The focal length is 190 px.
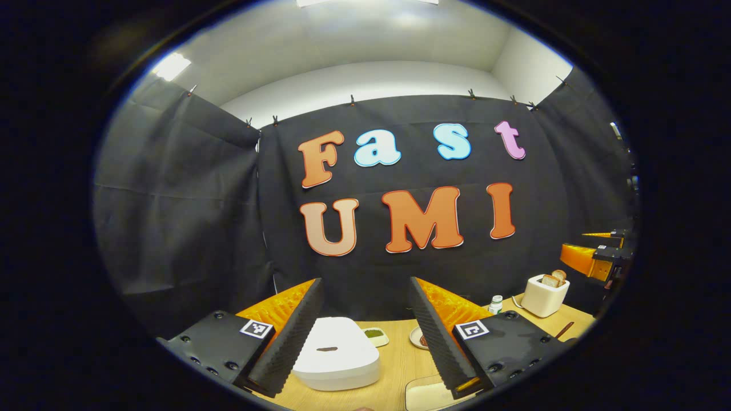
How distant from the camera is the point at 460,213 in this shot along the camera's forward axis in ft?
2.395

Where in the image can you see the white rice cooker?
(337,354)

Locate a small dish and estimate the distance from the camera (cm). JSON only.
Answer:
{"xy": [376, 335], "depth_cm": 58.6}

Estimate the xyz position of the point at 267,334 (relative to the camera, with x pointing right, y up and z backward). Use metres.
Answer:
(-0.046, -0.067, -0.057)

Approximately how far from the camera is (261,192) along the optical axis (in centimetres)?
102.6

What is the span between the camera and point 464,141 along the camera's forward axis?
2.540ft

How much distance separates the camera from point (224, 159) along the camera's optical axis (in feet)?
2.523

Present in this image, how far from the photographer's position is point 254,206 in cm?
96.2

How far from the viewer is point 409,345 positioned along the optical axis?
0.484 metres

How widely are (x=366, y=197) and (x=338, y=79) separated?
126.6 centimetres

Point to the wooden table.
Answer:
(393, 365)

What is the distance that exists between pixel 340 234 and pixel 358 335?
0.556 m

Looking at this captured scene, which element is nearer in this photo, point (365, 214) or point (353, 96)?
point (365, 214)

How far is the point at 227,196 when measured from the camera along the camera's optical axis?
2.459ft

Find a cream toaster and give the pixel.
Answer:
(545, 294)

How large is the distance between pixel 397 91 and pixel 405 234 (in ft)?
3.946

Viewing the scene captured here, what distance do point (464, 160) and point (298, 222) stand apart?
3.179 feet

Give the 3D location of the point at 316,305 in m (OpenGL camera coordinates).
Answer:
(-0.039, -0.086, -0.122)

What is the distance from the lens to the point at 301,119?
3.513 ft

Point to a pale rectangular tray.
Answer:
(428, 395)

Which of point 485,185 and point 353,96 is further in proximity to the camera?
point 353,96

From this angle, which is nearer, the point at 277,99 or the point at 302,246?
the point at 302,246
